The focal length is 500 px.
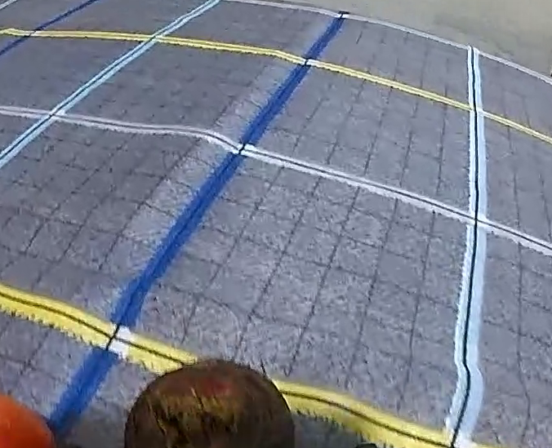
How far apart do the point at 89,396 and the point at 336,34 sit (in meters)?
0.301

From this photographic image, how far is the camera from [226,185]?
0.648ft

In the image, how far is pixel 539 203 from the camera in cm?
21.6

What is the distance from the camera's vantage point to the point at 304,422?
0.126 metres

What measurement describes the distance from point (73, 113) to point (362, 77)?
0.534 feet

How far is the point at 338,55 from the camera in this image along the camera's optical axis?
0.311 m

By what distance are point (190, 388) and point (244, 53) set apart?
24.2 cm

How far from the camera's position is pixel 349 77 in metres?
0.286

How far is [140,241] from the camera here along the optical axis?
0.558ft

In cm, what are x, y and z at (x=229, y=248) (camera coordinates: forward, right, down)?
(17.1, -1.6, 0.8)

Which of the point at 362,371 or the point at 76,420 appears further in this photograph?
the point at 362,371

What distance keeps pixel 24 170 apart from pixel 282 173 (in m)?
0.111

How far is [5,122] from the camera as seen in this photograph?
231 mm

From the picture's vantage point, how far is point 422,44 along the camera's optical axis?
1.153 ft

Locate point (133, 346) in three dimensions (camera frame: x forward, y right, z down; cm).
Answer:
(13.8, -4.1, 3.5)

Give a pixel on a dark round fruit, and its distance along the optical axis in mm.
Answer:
(208,440), 97 mm

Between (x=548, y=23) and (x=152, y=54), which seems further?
(x=548, y=23)

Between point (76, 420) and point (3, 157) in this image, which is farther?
point (3, 157)
